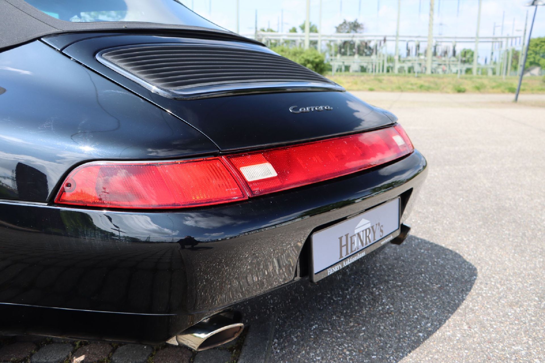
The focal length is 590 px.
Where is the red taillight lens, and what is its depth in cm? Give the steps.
Pixel: (224, 171)
Opposite edges: (58, 195), (412, 146)
Size in pixels = √((412 - 58)² + (195 - 146)²) = 357 px
True size ≈ 95.9 cm
Distance from the camera = focal length · true size / size in pixels = 590 · 95.9 / 357 = 158.5 cm
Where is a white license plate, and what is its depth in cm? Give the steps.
Pixel: (354, 239)
Opposite edges: (311, 267), (398, 211)
Size in pixels = √((398 - 311)² + (267 - 211)²) = 103 px
True size ≈ 33.0 cm
Distance from the camera = focal length · true size / size in pixels = 590 · 33.0 / 103 = 189.0 cm
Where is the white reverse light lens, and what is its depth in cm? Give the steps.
Pixel: (258, 171)
Opposite edges: (240, 171), (276, 170)
Size in pixels = √((276 - 240)² + (171 - 170)²) = 36 px
True size ≈ 9.8 cm
Distance from the camera = focal length · true size / size in pixels = 590 · 9.8 / 36 = 160.6 cm
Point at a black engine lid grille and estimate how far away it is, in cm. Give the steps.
Pixel: (210, 69)
Opposite edges: (97, 58), (341, 88)
Size in pixels = √((341 - 97)² + (88 - 58)²) = 246 px
True size ≈ 79.2 cm
Distance from the camera = focal length · true size / size in pixels = 590 · 79.2 / 246 = 190.0 cm
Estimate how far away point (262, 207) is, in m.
1.587
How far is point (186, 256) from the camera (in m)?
1.498
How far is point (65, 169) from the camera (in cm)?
150.3
